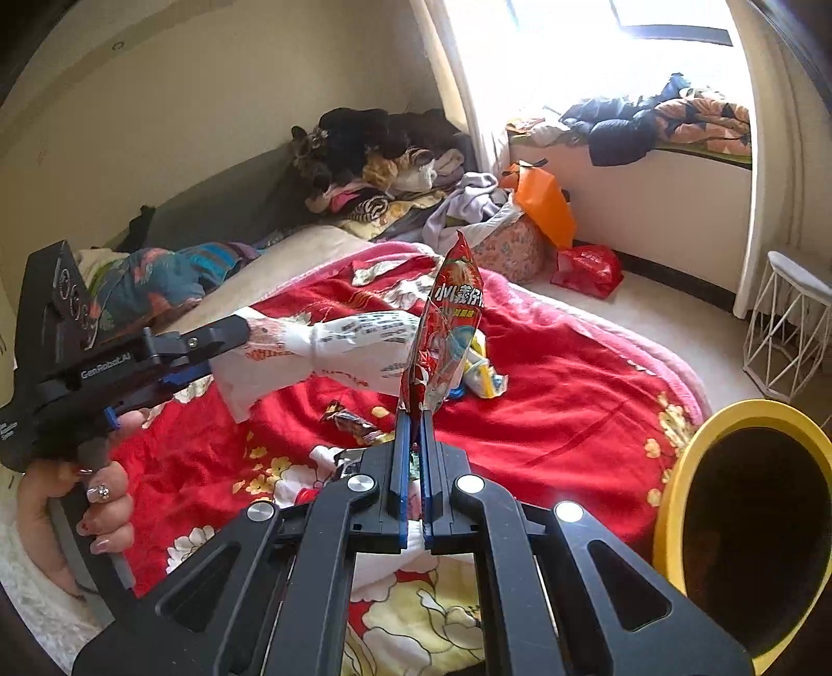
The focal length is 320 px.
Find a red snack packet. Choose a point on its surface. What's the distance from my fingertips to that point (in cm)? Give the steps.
Where the fingertips would meet: at (416, 429), depth ≈ 12.9 cm
Red snack packet: at (452, 313), depth ≈ 13.6 cm
Forward = object depth − fingertip depth = 13.6 − 12.9 = 0.7 cm
Right of the fingertips ≈ 1.5 cm
Down from the fingertips ≈ -4.9 cm
Distance = √(forward² + right² + down²) = √(0.7² + 1.5² + (-4.9)²) = 5.2 cm
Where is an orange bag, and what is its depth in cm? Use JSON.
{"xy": [538, 195], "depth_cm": 130.2}
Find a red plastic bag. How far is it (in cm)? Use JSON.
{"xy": [590, 268], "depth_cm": 128.3}
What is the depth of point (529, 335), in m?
0.357
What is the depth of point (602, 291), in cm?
126.0
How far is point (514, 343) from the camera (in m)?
0.361
